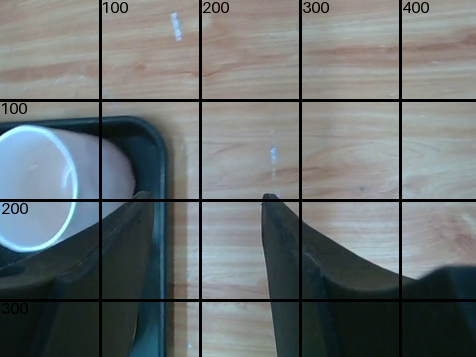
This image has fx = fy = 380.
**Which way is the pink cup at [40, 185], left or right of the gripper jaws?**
left

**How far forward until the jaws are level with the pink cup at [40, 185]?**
about 102 mm

